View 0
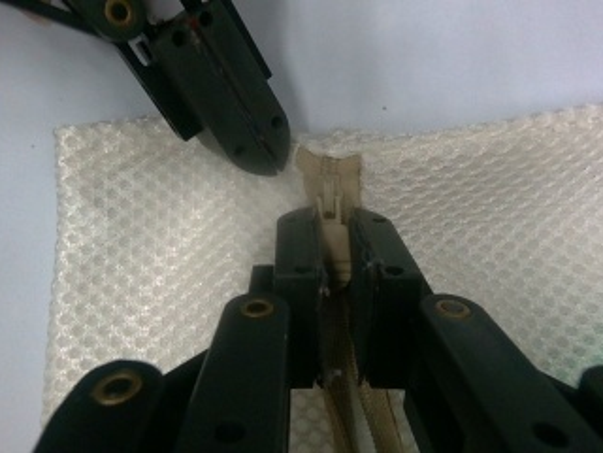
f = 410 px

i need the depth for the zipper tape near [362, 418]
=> roughly 91 mm
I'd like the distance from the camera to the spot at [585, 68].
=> roughly 131 mm
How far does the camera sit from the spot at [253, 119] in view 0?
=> roughly 93 mm
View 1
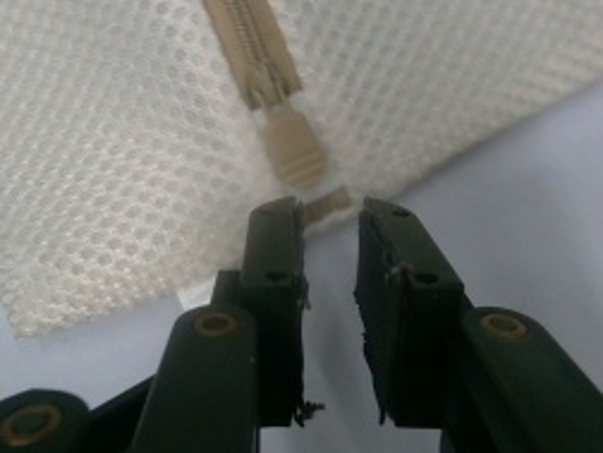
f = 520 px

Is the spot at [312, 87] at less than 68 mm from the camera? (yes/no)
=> no
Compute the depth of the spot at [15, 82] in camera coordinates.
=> roughly 133 mm
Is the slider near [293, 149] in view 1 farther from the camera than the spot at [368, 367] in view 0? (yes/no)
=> yes
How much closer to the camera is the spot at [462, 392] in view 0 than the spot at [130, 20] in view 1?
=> 81 mm
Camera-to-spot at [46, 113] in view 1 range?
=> roughly 133 mm
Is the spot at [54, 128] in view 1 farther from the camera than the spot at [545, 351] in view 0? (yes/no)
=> yes
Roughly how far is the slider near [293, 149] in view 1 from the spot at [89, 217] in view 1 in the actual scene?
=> roughly 55 mm
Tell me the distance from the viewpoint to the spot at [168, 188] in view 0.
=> roughly 116 mm
